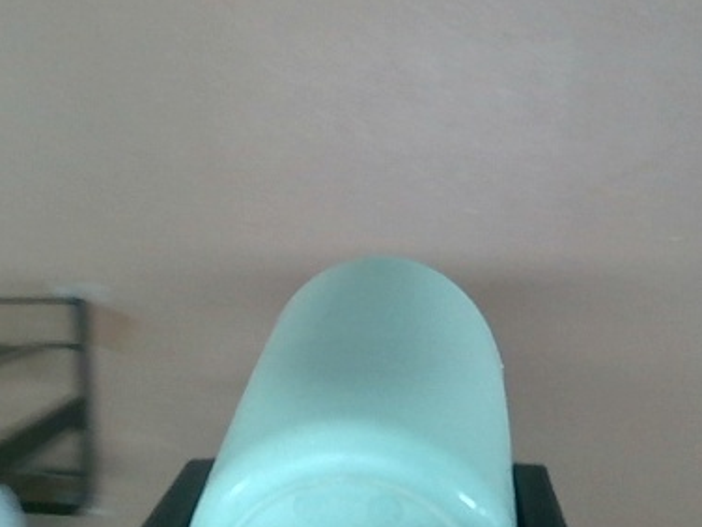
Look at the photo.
Range to point (673, 341)? No need to be exact.

0.41 metres

Please compute the straight-line distance between point (673, 341) and point (247, 277). No need to be exact.

0.25 metres

Could you estimate how far point (534, 133) is from the camera? No need to be exact.

0.40 metres

Find the depth of point (109, 92). No need to be exact.

0.43 metres

Does point (260, 101) lie beyond 0.8 metres of the camera? Yes or no?

No

